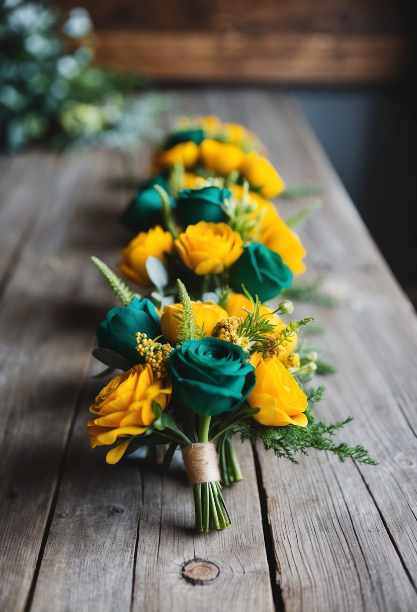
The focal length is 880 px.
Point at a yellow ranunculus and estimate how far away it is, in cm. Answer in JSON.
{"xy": [127, 408], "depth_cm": 48.1}
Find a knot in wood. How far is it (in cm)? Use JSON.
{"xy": [200, 571], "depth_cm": 50.0}
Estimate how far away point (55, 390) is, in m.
0.65
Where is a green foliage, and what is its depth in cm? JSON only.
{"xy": [302, 439], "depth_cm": 51.0}
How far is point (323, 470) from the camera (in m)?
0.57
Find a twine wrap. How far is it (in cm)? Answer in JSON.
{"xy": [201, 462], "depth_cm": 50.9}
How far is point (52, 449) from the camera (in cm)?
59.1
